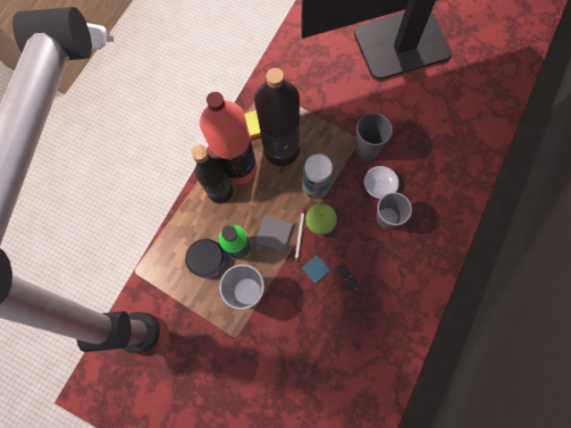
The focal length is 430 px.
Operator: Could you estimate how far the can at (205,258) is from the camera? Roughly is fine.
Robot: 95 cm
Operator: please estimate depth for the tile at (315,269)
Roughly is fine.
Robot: 97 cm
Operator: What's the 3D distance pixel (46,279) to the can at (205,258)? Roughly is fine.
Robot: 122 cm
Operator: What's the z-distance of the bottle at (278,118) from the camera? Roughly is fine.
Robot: 82 cm
